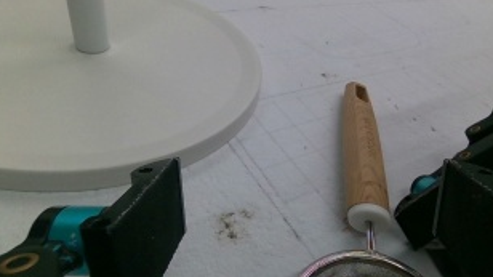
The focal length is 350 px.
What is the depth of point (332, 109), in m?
0.24
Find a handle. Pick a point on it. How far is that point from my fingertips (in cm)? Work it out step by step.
Where the fingertips would meet: at (306, 186), depth ≈ 11.4 cm
Handle: at (367, 204), depth ≈ 15.6 cm
Forward = object depth − fingertip depth = 15.6 − 11.4 = 4.2 cm
Right of the fingertips ≈ 3.1 cm
Down from the fingertips ≈ 1.1 cm
Distance = √(forward² + right² + down²) = √(4.2² + 3.1² + 1.1²) = 5.3 cm
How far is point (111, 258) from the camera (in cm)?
6.7
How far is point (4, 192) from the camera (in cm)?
14.5
